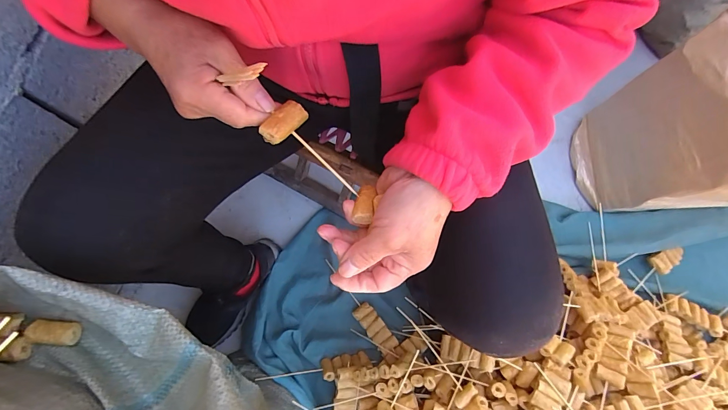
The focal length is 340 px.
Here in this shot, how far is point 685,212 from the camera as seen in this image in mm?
759

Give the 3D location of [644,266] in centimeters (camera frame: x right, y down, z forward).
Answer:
(61.7, 13.6, 74.8)

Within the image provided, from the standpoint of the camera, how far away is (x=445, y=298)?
347mm

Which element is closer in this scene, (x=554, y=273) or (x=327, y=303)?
(x=554, y=273)

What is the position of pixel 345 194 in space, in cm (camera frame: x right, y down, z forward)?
(-3.9, -2.3, 73.2)

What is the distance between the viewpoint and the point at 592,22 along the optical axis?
0.26 m

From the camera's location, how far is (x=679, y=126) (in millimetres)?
601

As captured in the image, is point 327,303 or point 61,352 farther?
point 327,303

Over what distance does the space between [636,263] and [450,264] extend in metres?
0.66

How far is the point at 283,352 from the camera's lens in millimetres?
651

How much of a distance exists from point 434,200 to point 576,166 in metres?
0.71

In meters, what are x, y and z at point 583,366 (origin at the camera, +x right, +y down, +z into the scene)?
(0.337, 0.249, 0.523)

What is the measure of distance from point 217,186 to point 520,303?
33.5 centimetres

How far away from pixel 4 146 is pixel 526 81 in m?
0.61

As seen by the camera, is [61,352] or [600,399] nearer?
[61,352]

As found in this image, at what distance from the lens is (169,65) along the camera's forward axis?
254 millimetres

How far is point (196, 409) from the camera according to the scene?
0.28m

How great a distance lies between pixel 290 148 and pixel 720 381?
2.791ft

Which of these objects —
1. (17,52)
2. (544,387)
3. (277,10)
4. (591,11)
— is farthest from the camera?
(544,387)

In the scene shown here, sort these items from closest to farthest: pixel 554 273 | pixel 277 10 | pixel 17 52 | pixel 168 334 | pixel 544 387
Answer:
pixel 277 10
pixel 168 334
pixel 554 273
pixel 17 52
pixel 544 387

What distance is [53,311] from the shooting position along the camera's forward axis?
31.6 centimetres

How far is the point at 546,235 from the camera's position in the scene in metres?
0.33

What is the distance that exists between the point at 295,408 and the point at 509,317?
449 millimetres
